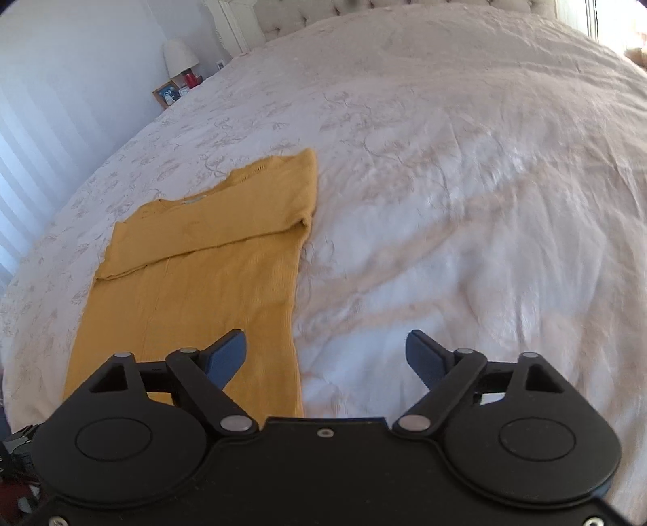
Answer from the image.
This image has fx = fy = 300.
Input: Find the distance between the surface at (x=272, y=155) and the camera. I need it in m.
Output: Close to 0.455 m.
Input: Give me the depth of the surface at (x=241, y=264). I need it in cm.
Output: It's about 31.9 cm away.
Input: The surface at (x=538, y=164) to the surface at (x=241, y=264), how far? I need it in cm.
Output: It's about 36.1 cm.
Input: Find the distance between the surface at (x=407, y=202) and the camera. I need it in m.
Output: The surface at (x=407, y=202) sits about 0.300 m away.
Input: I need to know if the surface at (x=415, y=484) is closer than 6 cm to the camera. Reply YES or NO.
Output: YES
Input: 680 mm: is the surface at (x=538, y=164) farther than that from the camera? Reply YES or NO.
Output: NO
